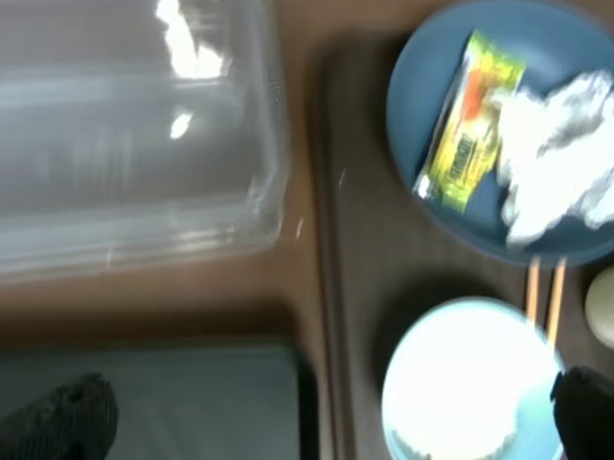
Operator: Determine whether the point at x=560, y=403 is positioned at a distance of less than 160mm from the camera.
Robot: yes
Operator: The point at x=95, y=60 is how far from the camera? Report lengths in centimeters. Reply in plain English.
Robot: The camera is separated from the point at x=95, y=60 by 35.4cm.
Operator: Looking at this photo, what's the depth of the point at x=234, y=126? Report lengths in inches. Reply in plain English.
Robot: In camera coordinates, the point at x=234, y=126 has a depth of 13.8in.
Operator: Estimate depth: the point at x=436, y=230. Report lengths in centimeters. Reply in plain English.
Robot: The distance between the lens and the point at x=436, y=230 is 35.0cm.
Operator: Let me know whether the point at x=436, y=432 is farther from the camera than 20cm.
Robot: yes
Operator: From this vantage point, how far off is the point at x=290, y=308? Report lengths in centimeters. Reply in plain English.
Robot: Seen from the camera, the point at x=290, y=308 lies at a depth of 33.2cm.
